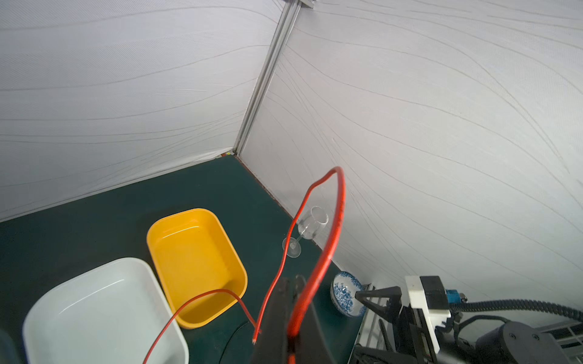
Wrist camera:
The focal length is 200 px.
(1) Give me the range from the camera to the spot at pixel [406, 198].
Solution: The spot at pixel [406, 198] sits about 57.4 cm away.
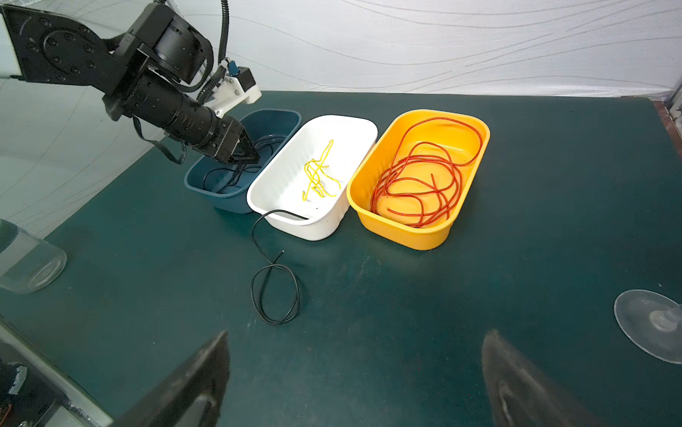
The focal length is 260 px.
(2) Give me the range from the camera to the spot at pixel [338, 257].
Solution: The spot at pixel [338, 257] sits about 39.4 cm away.
